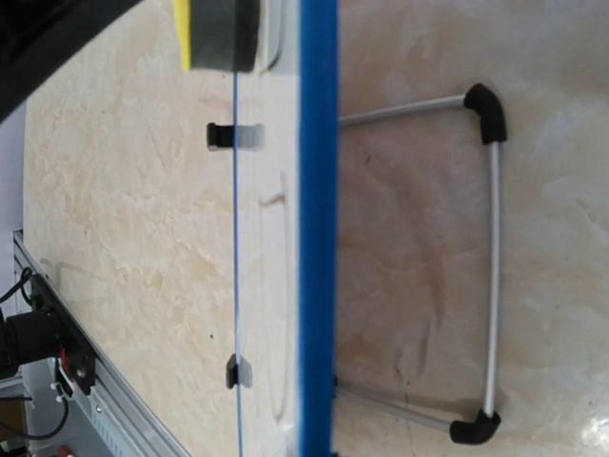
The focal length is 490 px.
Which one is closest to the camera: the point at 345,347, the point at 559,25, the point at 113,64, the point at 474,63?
the point at 559,25

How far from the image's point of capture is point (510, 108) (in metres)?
0.187

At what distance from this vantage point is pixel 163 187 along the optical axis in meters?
0.372

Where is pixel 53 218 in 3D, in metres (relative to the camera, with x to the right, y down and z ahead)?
(-0.306, -0.013, 0.566)

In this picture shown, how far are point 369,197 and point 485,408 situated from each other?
0.116m

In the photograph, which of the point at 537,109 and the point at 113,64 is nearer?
the point at 537,109

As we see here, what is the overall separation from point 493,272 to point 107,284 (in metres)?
0.391

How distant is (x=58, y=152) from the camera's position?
0.529m

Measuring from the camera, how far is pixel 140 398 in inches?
17.86

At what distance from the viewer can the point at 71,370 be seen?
1.812 feet

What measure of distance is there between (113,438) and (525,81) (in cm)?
54.9

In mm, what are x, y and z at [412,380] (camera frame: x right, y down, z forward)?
(57, 77, 236)

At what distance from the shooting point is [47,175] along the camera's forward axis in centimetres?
56.7

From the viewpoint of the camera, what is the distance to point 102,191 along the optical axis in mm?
454

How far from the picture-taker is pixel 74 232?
517mm

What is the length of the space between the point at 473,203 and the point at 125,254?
332 mm

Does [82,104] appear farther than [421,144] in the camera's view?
Yes

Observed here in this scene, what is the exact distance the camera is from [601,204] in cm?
16.7

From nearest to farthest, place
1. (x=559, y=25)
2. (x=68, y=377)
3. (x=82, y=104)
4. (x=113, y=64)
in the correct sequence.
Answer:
(x=559, y=25), (x=113, y=64), (x=82, y=104), (x=68, y=377)

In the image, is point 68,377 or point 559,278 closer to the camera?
point 559,278

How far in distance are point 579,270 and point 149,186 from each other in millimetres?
319

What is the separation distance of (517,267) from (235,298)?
19.0 centimetres

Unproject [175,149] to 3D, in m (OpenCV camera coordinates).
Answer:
(-0.093, -0.060, 0.354)
